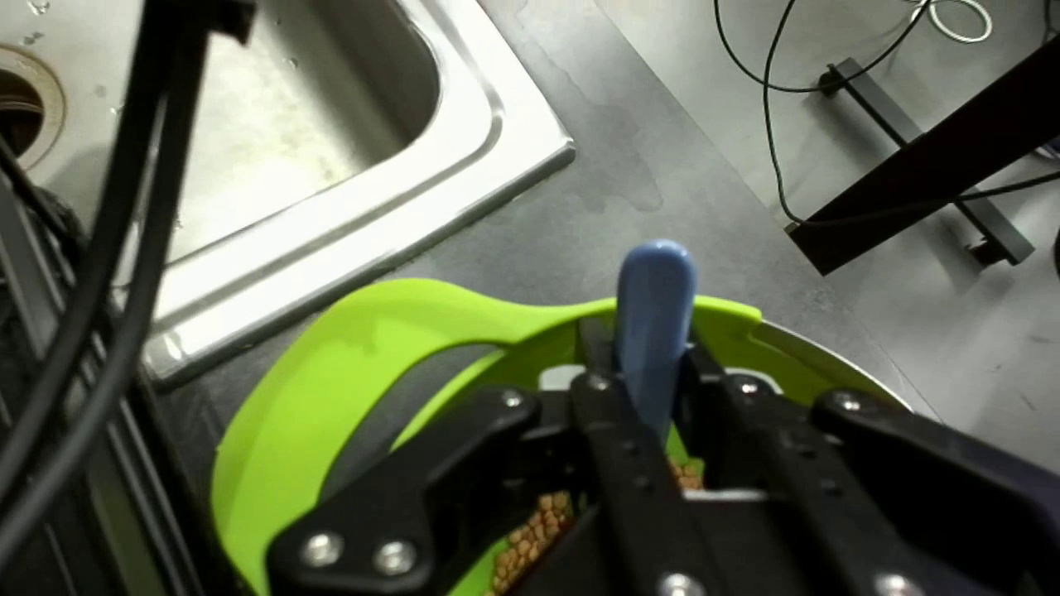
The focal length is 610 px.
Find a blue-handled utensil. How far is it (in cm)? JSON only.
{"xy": [657, 319], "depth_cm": 14.7}
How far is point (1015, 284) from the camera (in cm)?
141.7
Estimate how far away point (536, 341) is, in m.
0.192
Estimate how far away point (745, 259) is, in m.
0.283
